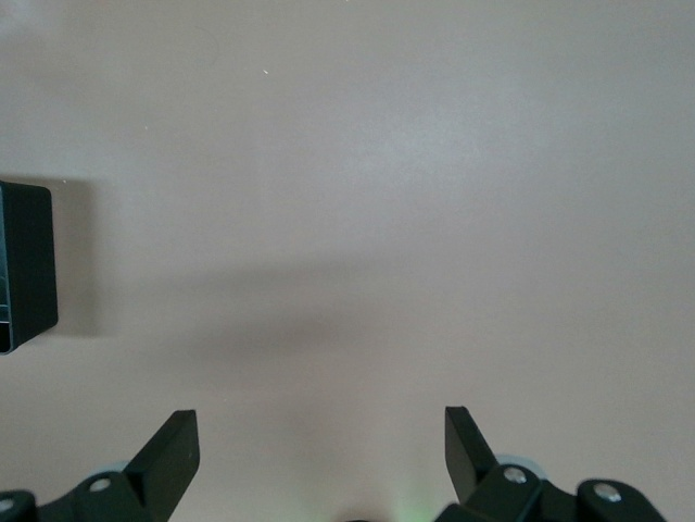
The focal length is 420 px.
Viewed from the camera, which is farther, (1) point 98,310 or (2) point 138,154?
(1) point 98,310

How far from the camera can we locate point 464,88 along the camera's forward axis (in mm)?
597

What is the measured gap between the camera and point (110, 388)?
2.278ft

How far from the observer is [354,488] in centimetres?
70.5

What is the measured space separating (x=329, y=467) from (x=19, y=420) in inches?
21.07

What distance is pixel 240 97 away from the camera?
612mm

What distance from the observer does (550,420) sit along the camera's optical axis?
0.670 m

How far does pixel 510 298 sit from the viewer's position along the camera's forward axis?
0.642m

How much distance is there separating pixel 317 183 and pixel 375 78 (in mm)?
170

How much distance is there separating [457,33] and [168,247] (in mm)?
530

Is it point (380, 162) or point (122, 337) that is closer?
point (380, 162)

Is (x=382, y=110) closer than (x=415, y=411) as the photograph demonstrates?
Yes

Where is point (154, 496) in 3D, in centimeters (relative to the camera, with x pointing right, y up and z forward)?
(-5.7, -6.8, 12.1)

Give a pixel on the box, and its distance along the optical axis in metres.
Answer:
(23, 266), 0.581 metres

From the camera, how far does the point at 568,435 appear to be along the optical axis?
673mm

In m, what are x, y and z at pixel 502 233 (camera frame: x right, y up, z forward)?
(0.227, 0.044, 0.627)

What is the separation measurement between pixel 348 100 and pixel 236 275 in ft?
1.024

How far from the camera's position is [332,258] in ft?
2.112
